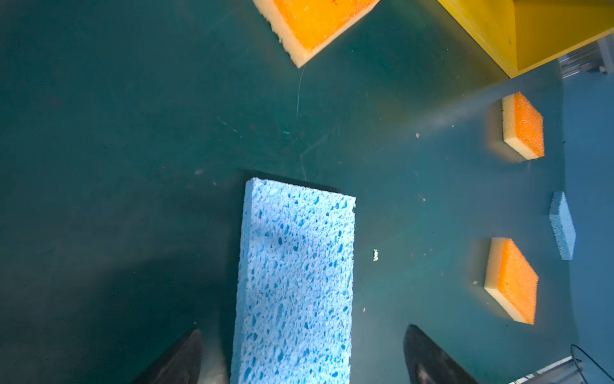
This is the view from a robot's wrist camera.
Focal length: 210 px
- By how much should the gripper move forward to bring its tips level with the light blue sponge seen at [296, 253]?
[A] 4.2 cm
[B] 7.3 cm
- [A] 4.2 cm
